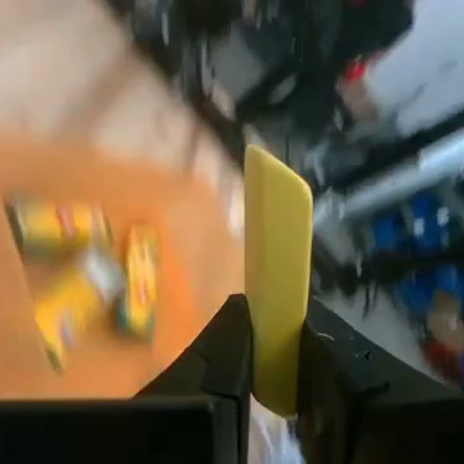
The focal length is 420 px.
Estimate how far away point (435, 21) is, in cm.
357.5
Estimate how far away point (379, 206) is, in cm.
406.2
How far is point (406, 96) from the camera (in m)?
3.827
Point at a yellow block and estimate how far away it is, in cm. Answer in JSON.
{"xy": [277, 192], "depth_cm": 8.5}
